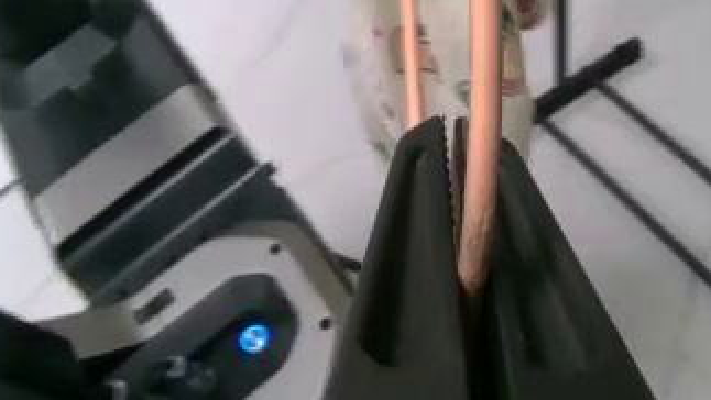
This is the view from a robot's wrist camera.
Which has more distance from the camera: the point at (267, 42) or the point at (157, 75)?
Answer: the point at (267, 42)
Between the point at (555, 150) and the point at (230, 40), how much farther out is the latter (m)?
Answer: roughly 0.342 m
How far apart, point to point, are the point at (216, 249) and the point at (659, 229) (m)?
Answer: roughly 0.966 m
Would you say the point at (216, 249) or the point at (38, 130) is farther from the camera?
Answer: the point at (38, 130)
